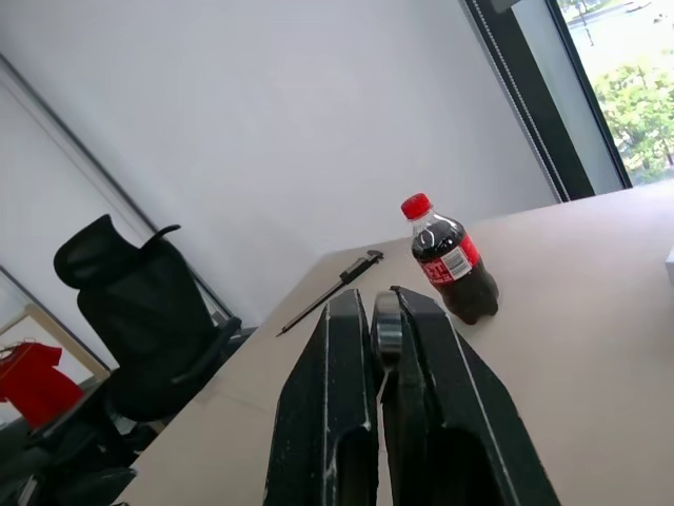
Looking at this photo, what's the depth of the point at <391, 252> in centimeters? No need to be exact. Say it as you would aloud. Answer: seventy-four centimetres
What is the distance between the camera and the point at <474, 390> in centimeters? No need to be exact. Say it as you would aloud. Answer: six centimetres
Tell me the distance from the viewpoint to the point at <401, 112>. I need it in centimeters. No need to be exact. Say it as you would aloud. Answer: eighty-six centimetres
the depth at the point at <380, 306> in centimeters? No need to be exact. Say it as you would aloud. Answer: eight centimetres
How far away from the viewer does the point at <491, 290> sit in centimeters? No need to be exact. Say it as you would aloud. Answer: forty-three centimetres
Guess how far the point at <324, 354> is from the lens. I need it in centimeters. No need to be exact. Say it as you would aloud. Answer: seven centimetres
Please estimate how far the point at <474, 390> lies from the point at <391, 252>. I need it in centimeters. No need to be exact. Say it as you would aloud. Answer: sixty-eight centimetres
Estimate the true distance between the point at <571, 114> and the point at <401, 112>. I need it in centimeters. No need to be exact. Say it as you would aloud. Answer: thirty-one centimetres
